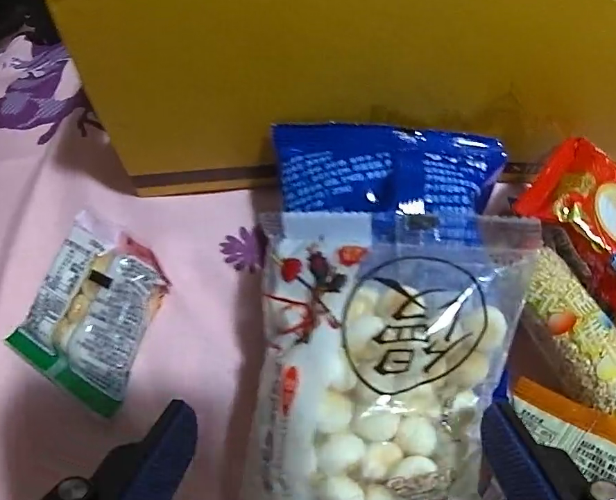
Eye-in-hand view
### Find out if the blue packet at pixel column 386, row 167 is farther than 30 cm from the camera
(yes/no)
no

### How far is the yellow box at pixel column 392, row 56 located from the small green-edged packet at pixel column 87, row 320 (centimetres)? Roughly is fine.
~16 cm

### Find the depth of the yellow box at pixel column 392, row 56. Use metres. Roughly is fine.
~0.14 m

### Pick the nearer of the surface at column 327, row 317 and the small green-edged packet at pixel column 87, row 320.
the surface at column 327, row 317

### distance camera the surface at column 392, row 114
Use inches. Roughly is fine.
~7 in

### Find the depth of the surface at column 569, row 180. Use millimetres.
~152 mm

